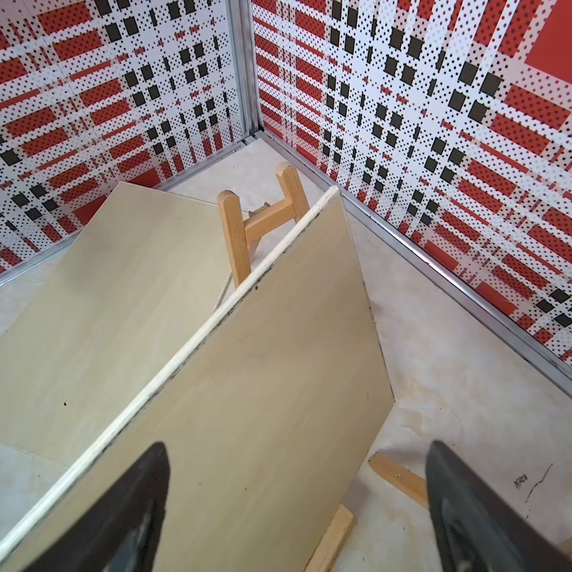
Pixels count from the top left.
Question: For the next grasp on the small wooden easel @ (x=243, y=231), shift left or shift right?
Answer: Left.

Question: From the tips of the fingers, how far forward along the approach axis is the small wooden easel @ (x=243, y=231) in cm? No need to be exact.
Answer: Approximately 26 centimeters.

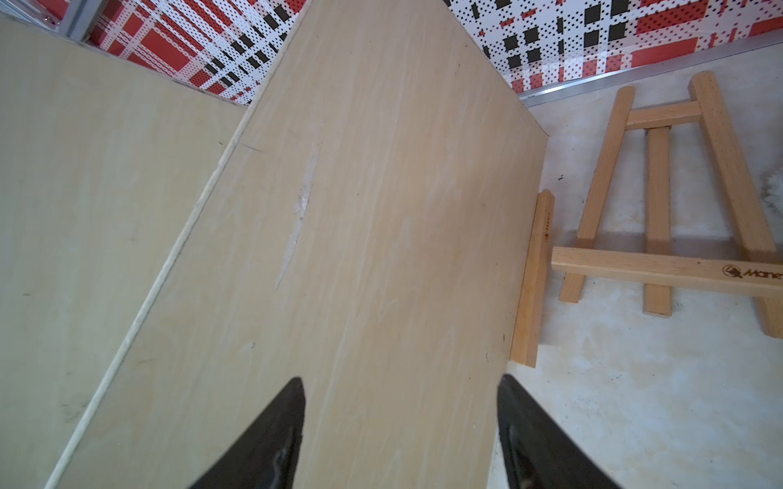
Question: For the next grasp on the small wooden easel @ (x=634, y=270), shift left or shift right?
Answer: Right.

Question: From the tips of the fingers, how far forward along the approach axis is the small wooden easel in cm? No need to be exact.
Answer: Approximately 17 centimeters.

